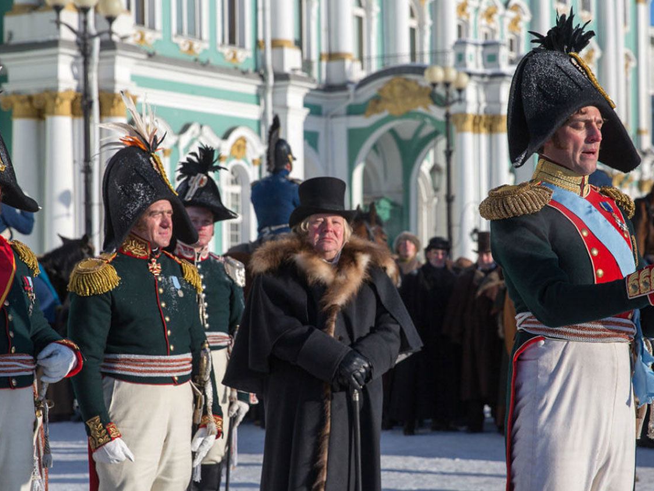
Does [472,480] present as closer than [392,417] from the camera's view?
Yes

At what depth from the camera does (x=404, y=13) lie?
2925 centimetres

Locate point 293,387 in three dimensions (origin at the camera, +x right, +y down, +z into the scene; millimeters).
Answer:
(-148, 634, 5361)

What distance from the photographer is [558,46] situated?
417 cm

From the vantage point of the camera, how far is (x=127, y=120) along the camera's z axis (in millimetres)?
21194

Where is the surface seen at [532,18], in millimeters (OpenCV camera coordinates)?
(5870, -6475, 34097)

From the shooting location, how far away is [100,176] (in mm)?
20510

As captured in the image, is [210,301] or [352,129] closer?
[210,301]

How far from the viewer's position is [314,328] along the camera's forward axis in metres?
5.27

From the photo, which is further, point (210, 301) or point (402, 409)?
point (402, 409)

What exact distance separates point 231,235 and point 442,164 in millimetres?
8415

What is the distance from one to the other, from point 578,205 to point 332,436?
1.77 meters

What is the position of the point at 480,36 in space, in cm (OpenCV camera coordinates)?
(412, -561, 3208)

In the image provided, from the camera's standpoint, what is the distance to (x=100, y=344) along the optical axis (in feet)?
16.9

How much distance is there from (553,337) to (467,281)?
27.7ft

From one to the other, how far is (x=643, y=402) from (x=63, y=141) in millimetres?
17347

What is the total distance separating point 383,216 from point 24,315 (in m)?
25.7

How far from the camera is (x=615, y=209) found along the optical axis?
13.9 feet

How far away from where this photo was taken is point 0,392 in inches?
179

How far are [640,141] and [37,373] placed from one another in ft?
119

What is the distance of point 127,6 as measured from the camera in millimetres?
22227

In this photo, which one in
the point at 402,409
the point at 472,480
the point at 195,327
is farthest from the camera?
the point at 402,409

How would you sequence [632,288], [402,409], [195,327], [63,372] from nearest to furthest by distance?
[632,288], [63,372], [195,327], [402,409]
